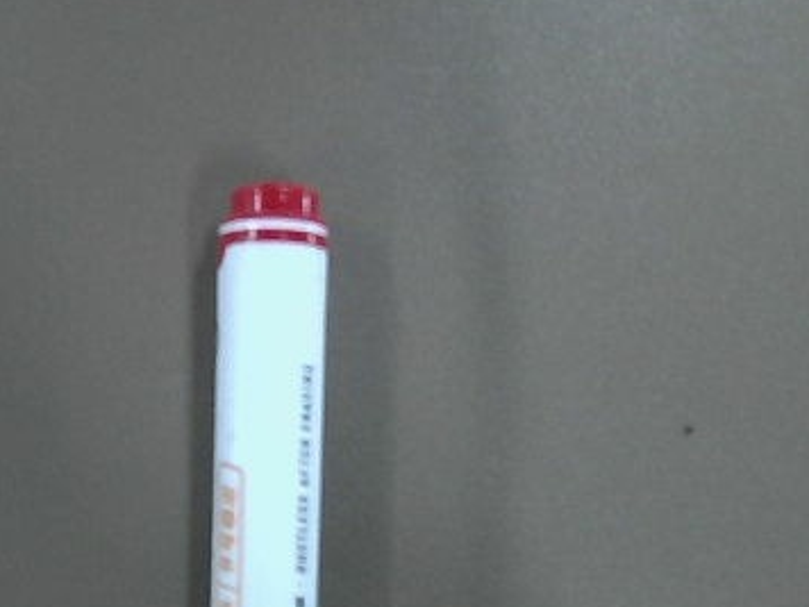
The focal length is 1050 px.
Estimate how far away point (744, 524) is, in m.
0.160
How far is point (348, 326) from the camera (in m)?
0.158
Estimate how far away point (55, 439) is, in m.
0.157
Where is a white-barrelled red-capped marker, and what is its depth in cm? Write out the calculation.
Location: (276, 233)
Edge pixels: (213, 592), (317, 595)
Span in pixels = sqrt((317 - 213)^2 + (595 - 592)^2) = 104 px
Physical span ≈ 1.5 cm
Distance = focal length * physical span / span in pixels = 1050 * 1.5 / 104 = 15.1 cm
